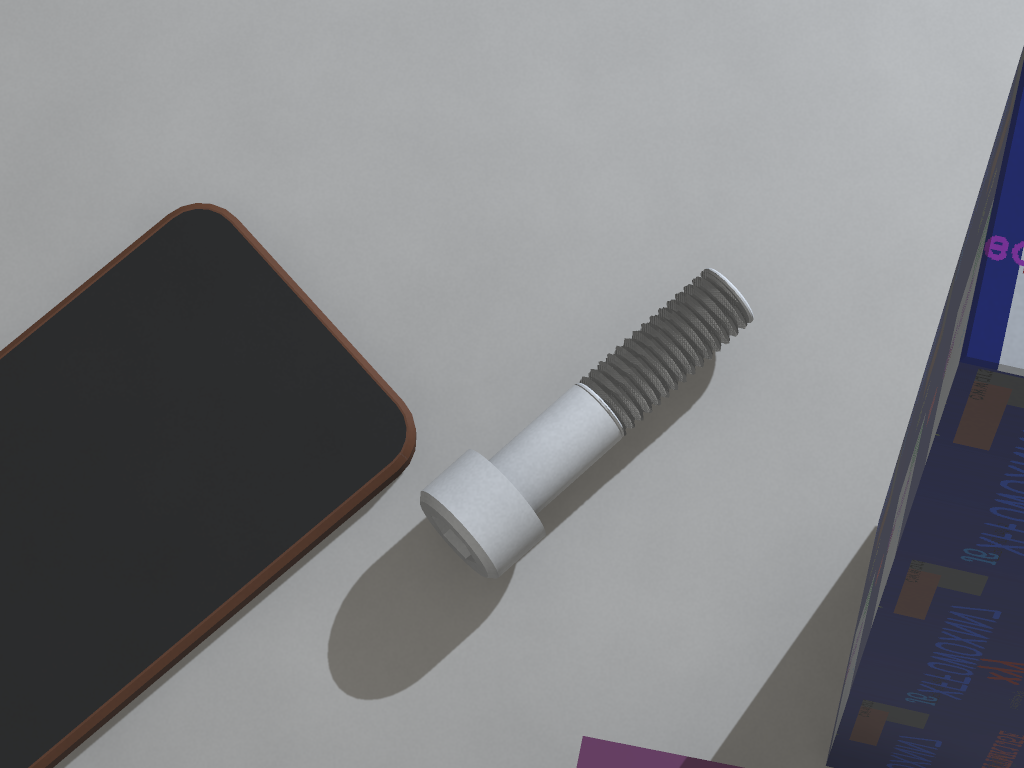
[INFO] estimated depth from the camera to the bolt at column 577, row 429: 87 cm
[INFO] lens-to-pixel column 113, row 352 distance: 89 cm
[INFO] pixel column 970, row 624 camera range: 72 cm
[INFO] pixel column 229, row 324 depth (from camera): 89 cm
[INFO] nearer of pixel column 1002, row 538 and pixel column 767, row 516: pixel column 1002, row 538
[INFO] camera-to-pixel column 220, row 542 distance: 87 cm
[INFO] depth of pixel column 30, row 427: 88 cm
